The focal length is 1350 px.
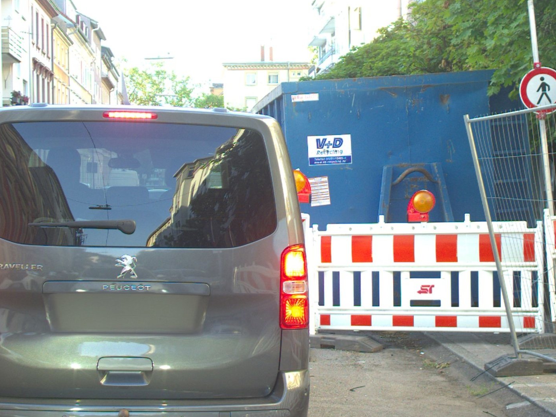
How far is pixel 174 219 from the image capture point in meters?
6.39

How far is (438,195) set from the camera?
45.8 feet

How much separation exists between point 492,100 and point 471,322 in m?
2.85

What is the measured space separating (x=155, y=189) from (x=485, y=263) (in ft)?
20.7

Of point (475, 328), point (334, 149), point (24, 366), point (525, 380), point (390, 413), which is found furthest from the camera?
point (334, 149)

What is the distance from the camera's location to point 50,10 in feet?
214

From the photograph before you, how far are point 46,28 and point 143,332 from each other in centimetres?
5907

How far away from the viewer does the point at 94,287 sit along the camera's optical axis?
6.28 m

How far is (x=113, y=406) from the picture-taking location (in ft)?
20.5

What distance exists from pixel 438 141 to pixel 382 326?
2.38m

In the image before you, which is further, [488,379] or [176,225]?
[488,379]

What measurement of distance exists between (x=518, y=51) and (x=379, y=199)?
2487 mm

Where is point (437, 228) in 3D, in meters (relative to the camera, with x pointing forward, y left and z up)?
(13.97, -1.64, -0.20)

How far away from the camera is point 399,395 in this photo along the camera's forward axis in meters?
10.0

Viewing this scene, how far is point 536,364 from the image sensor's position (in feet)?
33.6

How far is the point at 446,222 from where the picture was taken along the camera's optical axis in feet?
45.8

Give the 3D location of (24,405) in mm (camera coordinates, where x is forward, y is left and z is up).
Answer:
(6257, 1175, -909)

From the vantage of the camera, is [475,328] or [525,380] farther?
[475,328]

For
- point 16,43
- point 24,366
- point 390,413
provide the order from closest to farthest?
point 24,366
point 390,413
point 16,43

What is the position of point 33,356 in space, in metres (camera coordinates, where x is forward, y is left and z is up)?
(6.29, 1.14, -0.68)

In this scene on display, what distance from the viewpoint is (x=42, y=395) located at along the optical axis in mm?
6255

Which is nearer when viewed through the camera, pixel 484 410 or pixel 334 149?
pixel 484 410

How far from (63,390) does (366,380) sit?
4754mm
